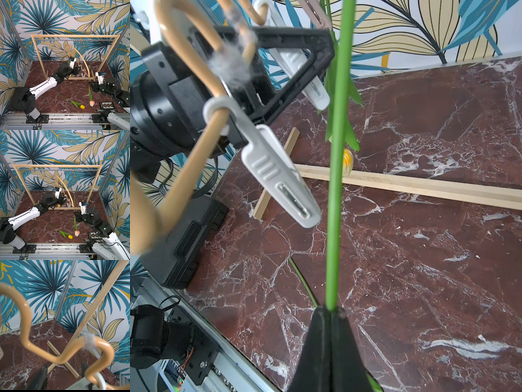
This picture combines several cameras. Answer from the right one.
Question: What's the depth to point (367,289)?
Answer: approx. 38.6 cm

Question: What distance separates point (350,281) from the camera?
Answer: approx. 40.6 cm

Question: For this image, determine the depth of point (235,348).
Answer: approx. 45.8 cm

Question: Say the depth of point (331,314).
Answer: approx. 8.8 cm

